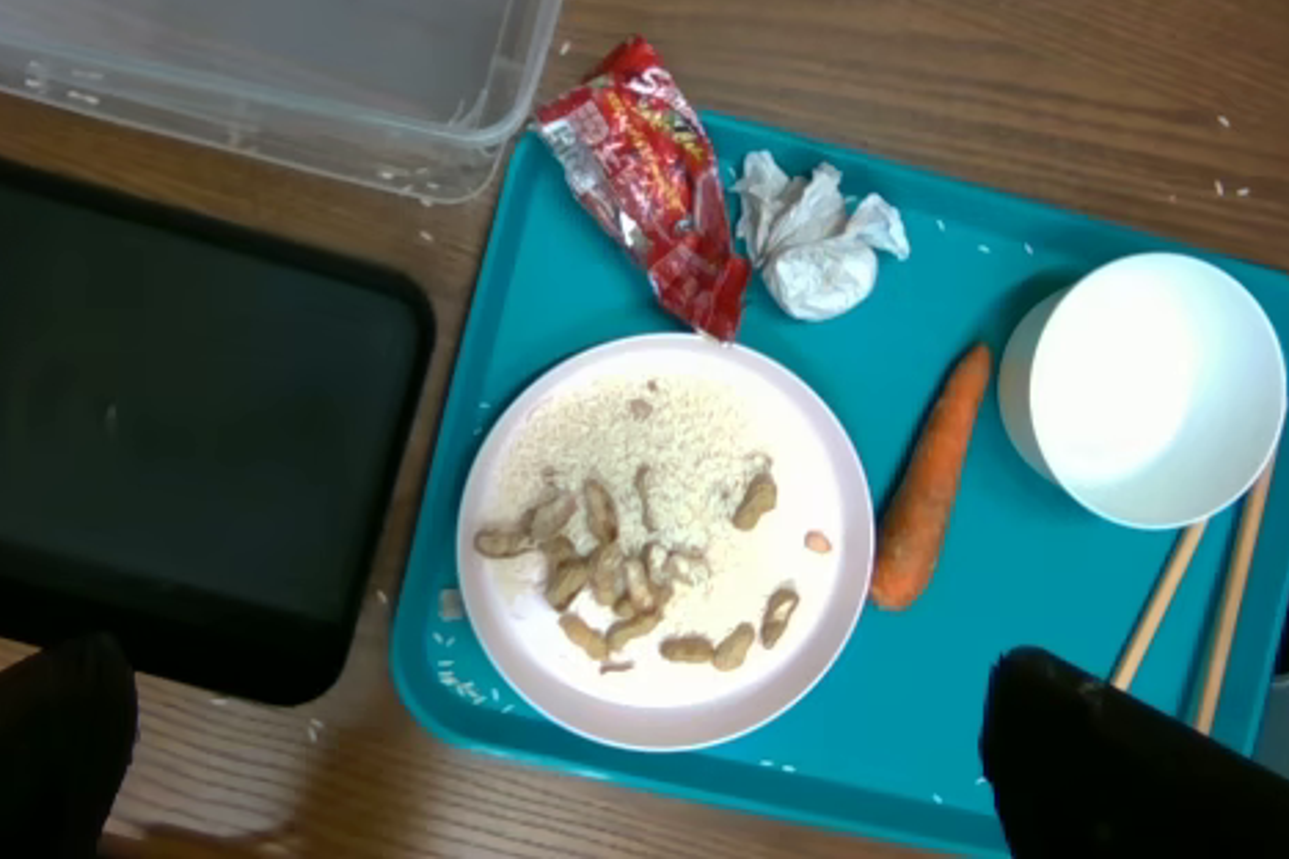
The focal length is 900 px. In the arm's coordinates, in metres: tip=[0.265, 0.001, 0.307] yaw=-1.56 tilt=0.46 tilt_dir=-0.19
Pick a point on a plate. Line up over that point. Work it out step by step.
Plate: at (665, 706)
Where the gripper would land: (491, 441)
Error right in the image: about 0.080 m
Error up in the image: about -0.122 m
Image right, in the arm's axes = (cos(yaw), sin(yaw)) = (cos(-1.56), sin(-1.56)) = (0.011, -1.000)
Image up, in the arm's axes = (-sin(yaw), cos(yaw)) = (1.000, 0.011)
Move = error right * image right + error up * image up = 0.080 * (0.011, -1.000) + (-0.122) * (1.000, 0.011) = (-0.121, -0.081) m
New position = tip + move = (0.265, 0.001) + (-0.121, -0.081) = (0.144, -0.080) m
Length of the move = sqrt((-0.121)^2 + (-0.081)^2) = 0.146 m
Lined up to begin with (within 0.02 m)? 0.146 >= 0.02, so no
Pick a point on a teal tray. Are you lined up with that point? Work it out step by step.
Teal tray: at (863, 766)
Where the gripper would land: (491, 441)
Error right in the image: about 0.178 m
Error up in the image: about -0.158 m
Image right, in the arm's axes = (cos(yaw), sin(yaw)) = (cos(-1.56), sin(-1.56)) = (0.011, -1.000)
Image up, in the arm's axes = (-sin(yaw), cos(yaw)) = (1.000, 0.011)
Move = error right * image right + error up * image up = 0.178 * (0.011, -1.000) + (-0.158) * (1.000, 0.011) = (-0.156, -0.180) m
New position = tip + move = (0.265, 0.001) + (-0.156, -0.180) = (0.109, -0.179) m
Length of the move = sqrt((-0.156)^2 + (-0.180)^2) = 0.238 m
Lined up (within 0.02 m)? 0.238 >= 0.02, so no
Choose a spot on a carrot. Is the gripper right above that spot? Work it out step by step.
Carrot: at (918, 516)
Where the gripper would land: (491, 441)
Error right in the image: about 0.190 m
Error up in the image: about -0.033 m
Image right, in the arm's axes = (cos(yaw), sin(yaw)) = (cos(-1.56), sin(-1.56)) = (0.011, -1.000)
Image up, in the arm's axes = (-sin(yaw), cos(yaw)) = (1.000, 0.011)
Move = error right * image right + error up * image up = 0.190 * (0.011, -1.000) + (-0.033) * (1.000, 0.011) = (-0.031, -0.190) m
New position = tip + move = (0.265, 0.001) + (-0.031, -0.190) = (0.234, -0.189) m
Length of the move = sqrt((-0.031)^2 + (-0.190)^2) = 0.193 m
Lined up (within 0.02 m)? 0.193 >= 0.02, so no
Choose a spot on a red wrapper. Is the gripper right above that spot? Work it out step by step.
Red wrapper: at (623, 133)
Where the gripper would land: (491, 441)
Error right in the image: about 0.055 m
Error up in the image: about 0.133 m
Image right, in the arm's axes = (cos(yaw), sin(yaw)) = (cos(-1.56), sin(-1.56)) = (0.011, -1.000)
Image up, in the arm's axes = (-sin(yaw), cos(yaw)) = (1.000, 0.011)
Move = error right * image right + error up * image up = 0.055 * (0.011, -1.000) + 0.133 * (1.000, 0.011) = (0.134, -0.054) m
New position = tip + move = (0.265, 0.001) + (0.134, -0.054) = (0.399, -0.053) m
Length of the move = sqrt(0.134^2 + (-0.054)^2) = 0.144 m
Lined up (within 0.02 m)? 0.144 >= 0.02, so no
